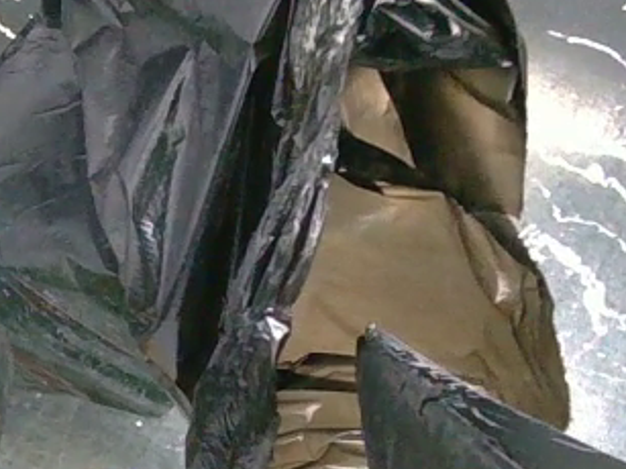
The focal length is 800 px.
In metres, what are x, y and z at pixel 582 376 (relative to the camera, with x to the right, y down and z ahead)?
(0.118, 0.063, 0.373)

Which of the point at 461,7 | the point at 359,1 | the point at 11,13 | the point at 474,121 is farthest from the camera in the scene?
the point at 11,13

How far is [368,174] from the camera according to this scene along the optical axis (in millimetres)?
183

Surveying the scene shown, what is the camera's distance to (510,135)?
0.585 feet

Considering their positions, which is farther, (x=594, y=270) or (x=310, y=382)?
(x=594, y=270)

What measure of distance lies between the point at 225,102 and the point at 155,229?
2.6cm

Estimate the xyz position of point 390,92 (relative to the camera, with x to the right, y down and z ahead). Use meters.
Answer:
(0.017, -0.031, 0.182)

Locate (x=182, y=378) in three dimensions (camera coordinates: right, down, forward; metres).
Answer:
(-0.023, 0.026, 0.139)

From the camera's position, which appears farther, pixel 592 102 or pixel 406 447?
pixel 592 102

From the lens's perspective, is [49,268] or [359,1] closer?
[359,1]

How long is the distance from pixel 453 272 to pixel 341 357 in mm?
32

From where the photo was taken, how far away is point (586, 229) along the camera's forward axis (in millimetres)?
380

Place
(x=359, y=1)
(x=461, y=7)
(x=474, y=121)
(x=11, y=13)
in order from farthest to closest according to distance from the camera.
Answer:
(x=11, y=13)
(x=474, y=121)
(x=461, y=7)
(x=359, y=1)

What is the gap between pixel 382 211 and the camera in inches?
7.07

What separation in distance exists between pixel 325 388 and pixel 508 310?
0.04 metres

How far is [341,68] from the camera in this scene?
0.12 metres

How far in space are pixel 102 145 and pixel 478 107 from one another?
3.18 inches

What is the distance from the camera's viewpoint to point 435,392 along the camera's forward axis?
0.11 m

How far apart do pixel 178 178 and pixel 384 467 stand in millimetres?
58

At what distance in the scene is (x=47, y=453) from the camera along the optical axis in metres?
0.32

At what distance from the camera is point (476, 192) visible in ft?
0.60

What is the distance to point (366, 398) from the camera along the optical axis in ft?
0.45

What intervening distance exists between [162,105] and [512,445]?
80 mm
